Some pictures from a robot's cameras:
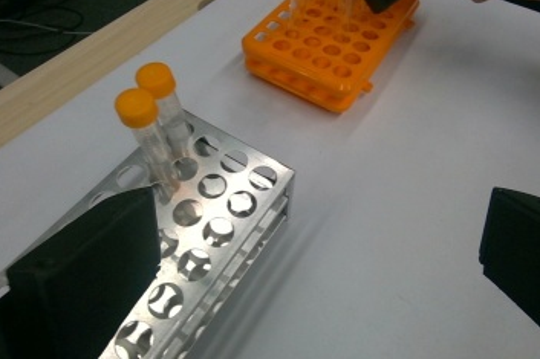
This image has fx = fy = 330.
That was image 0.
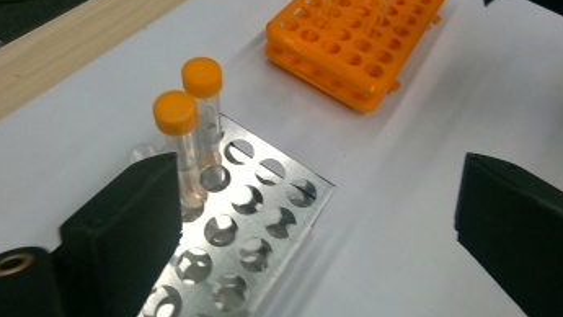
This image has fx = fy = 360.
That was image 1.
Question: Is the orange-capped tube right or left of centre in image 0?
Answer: left

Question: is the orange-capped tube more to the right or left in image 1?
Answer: left

